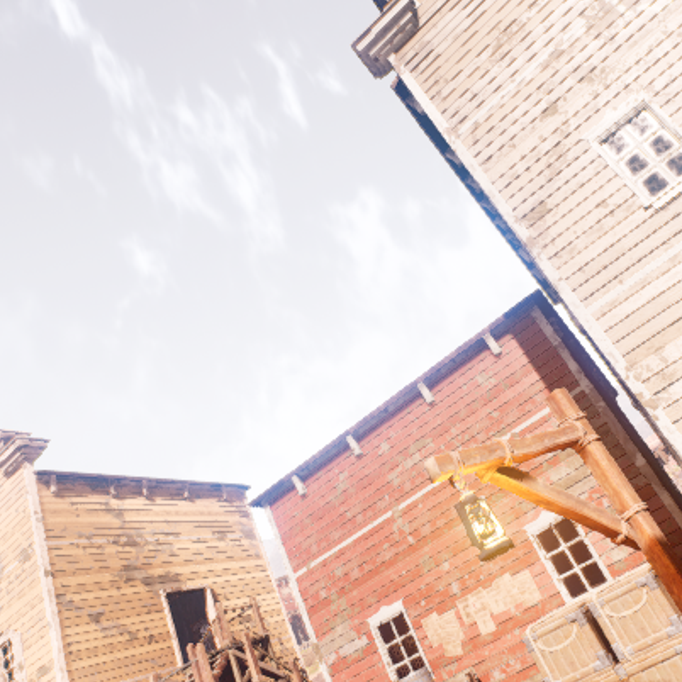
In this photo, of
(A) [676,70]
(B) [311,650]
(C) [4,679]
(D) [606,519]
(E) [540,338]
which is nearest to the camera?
(D) [606,519]

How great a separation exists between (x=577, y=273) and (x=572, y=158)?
183 cm

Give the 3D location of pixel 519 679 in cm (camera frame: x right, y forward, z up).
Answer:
(324, 885, -615)

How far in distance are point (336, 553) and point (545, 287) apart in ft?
39.6

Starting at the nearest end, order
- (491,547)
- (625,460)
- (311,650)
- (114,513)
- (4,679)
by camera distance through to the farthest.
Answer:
(491,547) → (625,460) → (4,679) → (114,513) → (311,650)

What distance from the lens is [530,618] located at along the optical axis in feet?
29.7

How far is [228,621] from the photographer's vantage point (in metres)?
16.5

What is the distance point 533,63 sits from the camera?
8936 mm

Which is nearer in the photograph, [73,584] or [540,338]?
[540,338]

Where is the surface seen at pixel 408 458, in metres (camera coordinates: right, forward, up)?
(1.50, 11.50, -2.61)

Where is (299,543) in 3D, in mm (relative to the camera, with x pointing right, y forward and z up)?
(-933, 12560, -4829)

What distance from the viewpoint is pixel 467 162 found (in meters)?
9.14

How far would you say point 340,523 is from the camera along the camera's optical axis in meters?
12.0

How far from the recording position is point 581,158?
7988 mm

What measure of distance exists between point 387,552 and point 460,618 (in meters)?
2.06

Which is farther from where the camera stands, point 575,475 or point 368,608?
point 368,608

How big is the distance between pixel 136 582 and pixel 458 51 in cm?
1586

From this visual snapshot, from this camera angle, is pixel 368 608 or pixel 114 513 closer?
pixel 368 608

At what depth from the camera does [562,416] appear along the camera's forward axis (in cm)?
425

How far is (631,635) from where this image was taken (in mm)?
6448

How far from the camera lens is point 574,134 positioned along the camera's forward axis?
816 cm

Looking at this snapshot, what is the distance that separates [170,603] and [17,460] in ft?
32.5

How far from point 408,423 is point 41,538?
416 inches
